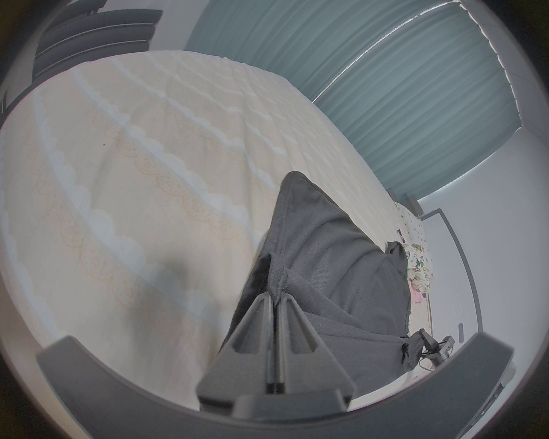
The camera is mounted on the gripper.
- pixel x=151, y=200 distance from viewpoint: 9.0 centimeters
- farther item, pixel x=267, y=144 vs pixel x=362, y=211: Pixel x=362, y=211
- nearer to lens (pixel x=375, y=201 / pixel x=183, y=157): Pixel x=183, y=157
